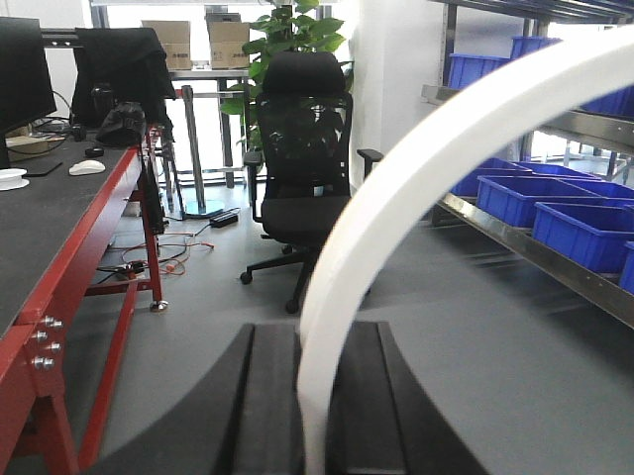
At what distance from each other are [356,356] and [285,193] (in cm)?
253.7

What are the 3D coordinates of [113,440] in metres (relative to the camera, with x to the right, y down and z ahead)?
(-0.615, 0.708, 1.567)

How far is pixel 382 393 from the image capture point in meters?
0.082

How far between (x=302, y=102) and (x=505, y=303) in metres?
1.408

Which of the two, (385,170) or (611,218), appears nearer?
(385,170)

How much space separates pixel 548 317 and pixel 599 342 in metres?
0.240

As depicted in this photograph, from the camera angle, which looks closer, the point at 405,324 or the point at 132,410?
the point at 132,410

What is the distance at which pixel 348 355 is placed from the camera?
3.61 inches

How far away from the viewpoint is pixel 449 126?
73mm

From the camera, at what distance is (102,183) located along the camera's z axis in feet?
4.165

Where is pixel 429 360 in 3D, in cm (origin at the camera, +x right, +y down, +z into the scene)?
(48.7, 57.0, 196.4)

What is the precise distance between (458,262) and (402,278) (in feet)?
1.367

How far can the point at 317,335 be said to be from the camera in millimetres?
80

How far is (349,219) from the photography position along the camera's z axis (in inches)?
3.24

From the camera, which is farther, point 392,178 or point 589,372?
point 589,372

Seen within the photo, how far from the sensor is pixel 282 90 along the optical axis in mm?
2462

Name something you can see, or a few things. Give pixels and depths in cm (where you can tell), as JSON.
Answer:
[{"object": "white curved PVC pipe", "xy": [329, 297], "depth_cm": 7.8}, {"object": "green potted plant", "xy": [296, 30]}]

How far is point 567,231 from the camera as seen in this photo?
193.7 centimetres
